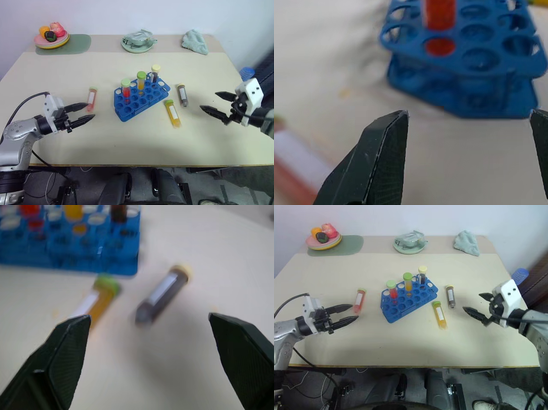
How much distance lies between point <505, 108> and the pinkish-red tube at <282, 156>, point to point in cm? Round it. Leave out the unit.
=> 16
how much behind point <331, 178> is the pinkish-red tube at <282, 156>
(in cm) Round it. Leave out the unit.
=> 11
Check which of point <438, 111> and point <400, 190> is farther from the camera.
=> point <438, 111>
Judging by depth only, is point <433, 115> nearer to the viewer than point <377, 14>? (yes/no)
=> yes
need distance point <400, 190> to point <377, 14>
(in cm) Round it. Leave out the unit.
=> 28
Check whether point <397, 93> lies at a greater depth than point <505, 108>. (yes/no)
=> yes
